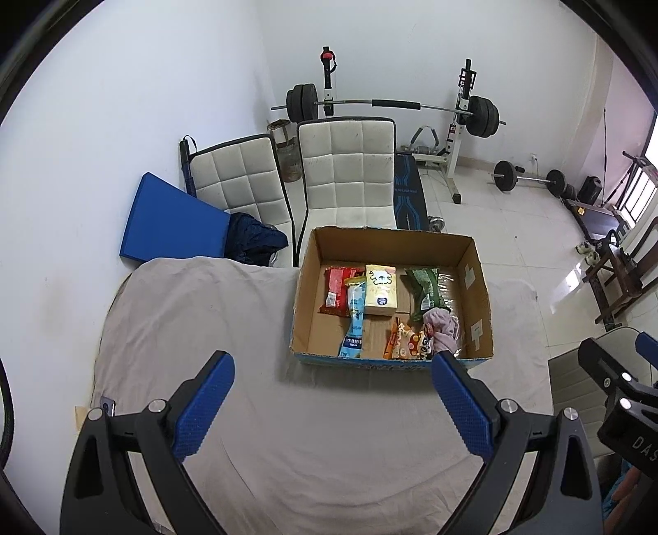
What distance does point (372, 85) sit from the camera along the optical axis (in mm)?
1428

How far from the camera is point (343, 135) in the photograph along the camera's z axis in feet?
2.858

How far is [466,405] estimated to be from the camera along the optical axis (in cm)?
7.4

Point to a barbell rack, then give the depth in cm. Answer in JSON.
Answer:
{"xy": [396, 104], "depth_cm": 137.4}

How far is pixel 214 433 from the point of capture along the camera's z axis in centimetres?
37.6

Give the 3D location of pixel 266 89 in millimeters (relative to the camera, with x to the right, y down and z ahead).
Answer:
(-464, -1375, 1408)

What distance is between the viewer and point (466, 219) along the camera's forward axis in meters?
1.606

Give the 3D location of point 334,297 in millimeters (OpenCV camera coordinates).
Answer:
(8, 35, 490)

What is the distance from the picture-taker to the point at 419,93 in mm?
1422

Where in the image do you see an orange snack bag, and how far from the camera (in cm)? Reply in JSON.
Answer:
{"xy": [405, 340], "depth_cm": 42.1}

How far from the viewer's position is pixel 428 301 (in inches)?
17.74

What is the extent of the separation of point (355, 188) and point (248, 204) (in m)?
0.467

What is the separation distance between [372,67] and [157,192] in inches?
64.13

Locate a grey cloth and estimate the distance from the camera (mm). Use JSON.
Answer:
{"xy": [198, 329], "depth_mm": 497}

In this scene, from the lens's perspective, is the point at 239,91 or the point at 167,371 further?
the point at 239,91

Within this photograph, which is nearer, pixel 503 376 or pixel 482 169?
pixel 503 376

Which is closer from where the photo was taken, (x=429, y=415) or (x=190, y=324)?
(x=429, y=415)

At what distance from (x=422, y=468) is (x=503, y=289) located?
43.4cm

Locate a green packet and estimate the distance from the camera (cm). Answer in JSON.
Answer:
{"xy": [426, 290], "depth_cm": 46.7}

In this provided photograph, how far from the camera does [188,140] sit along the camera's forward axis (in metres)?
0.793

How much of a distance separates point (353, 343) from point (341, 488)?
0.272m

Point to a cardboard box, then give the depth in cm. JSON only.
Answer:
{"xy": [479, 280], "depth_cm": 41.4}

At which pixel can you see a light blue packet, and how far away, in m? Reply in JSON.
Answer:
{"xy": [355, 317], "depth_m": 0.449}
